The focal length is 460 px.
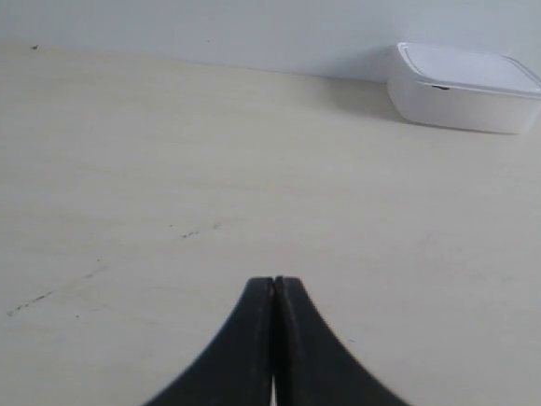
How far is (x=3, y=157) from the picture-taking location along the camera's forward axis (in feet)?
1.383

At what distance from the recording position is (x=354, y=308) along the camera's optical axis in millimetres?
336

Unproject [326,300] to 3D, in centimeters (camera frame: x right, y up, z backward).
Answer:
(4.1, -7.1, -33.9)

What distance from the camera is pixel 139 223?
1.233ft

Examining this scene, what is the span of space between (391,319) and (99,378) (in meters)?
0.196

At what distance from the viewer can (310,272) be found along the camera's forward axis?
0.358 m

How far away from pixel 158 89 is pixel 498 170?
1.354ft

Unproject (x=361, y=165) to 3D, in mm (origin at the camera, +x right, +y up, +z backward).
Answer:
(98, 40, -490)

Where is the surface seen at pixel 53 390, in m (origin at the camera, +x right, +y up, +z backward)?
(-0.121, -0.105, -0.264)

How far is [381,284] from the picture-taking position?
0.358 m

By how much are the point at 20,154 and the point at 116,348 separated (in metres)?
0.236

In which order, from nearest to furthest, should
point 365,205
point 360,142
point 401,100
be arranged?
point 365,205 → point 360,142 → point 401,100

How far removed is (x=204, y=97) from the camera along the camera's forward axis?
56.6cm

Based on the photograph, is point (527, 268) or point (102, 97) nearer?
point (527, 268)

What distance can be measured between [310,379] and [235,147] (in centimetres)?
42.6

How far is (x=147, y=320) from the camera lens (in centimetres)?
30.6

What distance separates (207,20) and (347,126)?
0.774ft

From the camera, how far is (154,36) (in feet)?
2.019

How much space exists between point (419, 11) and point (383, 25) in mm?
48

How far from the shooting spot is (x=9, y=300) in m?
0.305

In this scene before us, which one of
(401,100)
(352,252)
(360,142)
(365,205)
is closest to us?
(352,252)

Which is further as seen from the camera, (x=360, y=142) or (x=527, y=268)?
(x=360, y=142)

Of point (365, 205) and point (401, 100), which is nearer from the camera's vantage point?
point (365, 205)
